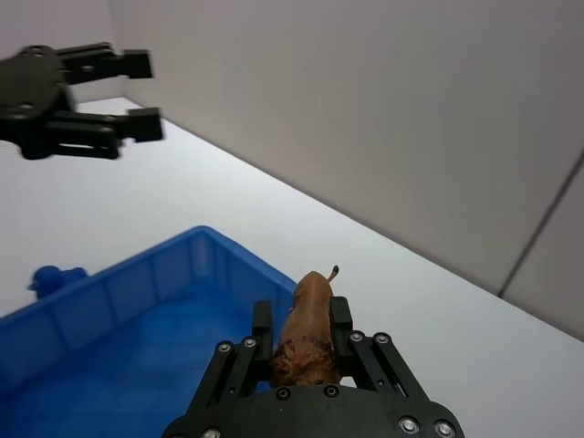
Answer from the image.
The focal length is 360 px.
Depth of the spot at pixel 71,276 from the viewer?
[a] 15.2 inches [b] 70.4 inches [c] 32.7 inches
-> a
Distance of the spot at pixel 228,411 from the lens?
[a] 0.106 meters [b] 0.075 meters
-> a
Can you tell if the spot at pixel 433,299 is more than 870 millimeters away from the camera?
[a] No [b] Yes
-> a
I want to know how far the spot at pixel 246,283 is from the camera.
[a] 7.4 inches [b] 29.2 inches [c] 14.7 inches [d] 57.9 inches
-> c
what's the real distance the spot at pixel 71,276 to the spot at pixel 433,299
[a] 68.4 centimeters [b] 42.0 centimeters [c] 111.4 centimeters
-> b
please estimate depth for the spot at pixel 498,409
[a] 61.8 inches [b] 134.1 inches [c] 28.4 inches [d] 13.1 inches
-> d
